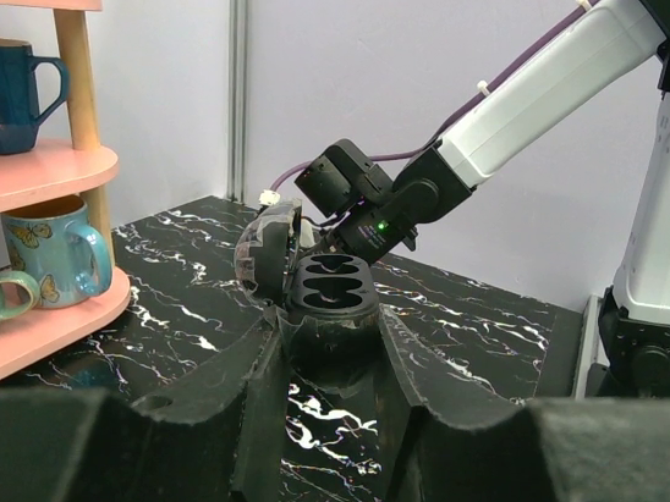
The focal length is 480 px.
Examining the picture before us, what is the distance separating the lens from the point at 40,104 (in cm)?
57.8

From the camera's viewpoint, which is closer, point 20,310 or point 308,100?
point 20,310

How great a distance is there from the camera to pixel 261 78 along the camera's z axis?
3.082 ft

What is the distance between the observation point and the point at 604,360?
61.4 centimetres

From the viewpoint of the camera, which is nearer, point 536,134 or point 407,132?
point 536,134

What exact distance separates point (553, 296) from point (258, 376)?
81.3 cm

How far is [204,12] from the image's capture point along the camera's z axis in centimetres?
85.1

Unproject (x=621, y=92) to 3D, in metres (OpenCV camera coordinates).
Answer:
(0.402, -0.223, 0.663)

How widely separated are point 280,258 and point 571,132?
70.9cm

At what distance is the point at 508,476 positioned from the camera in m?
0.034

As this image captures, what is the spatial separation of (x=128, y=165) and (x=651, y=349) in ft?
2.570

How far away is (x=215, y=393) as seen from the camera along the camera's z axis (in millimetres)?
79

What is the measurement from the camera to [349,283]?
0.141 m

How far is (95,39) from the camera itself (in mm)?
694

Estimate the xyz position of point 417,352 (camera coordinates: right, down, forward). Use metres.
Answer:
(0.018, 0.022, 0.105)

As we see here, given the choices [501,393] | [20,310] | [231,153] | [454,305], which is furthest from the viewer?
[231,153]

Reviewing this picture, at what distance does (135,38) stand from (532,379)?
759 mm

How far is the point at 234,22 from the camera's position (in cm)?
90.7

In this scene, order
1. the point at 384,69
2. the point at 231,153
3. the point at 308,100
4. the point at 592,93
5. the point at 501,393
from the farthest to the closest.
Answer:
the point at 231,153, the point at 308,100, the point at 384,69, the point at 501,393, the point at 592,93

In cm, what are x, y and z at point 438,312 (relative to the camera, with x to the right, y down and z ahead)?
(14.8, 8.8, 68.4)

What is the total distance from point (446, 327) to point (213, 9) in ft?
2.284

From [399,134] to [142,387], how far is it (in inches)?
22.94

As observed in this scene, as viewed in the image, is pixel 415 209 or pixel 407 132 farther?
pixel 407 132
